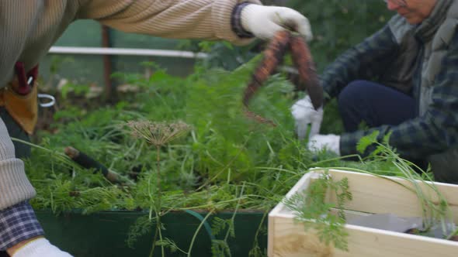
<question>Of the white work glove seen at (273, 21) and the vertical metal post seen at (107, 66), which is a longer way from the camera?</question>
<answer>The vertical metal post.</answer>
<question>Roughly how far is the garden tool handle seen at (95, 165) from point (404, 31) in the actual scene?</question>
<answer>3.3ft.</answer>
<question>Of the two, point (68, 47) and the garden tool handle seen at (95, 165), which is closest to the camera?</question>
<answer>The garden tool handle seen at (95, 165).</answer>
